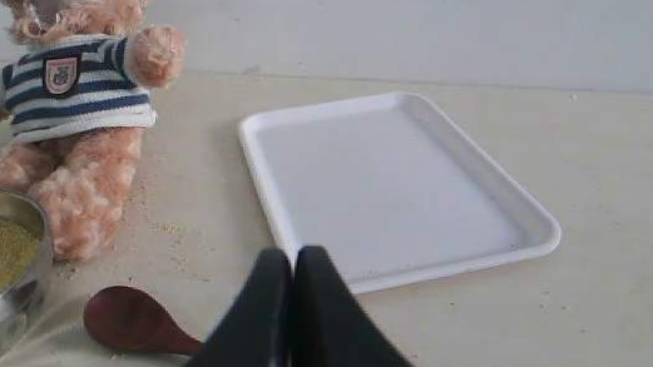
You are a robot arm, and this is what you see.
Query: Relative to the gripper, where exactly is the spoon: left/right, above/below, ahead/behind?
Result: 9.9 cm to the left; 16.9 cm down; 21.0 cm forward.
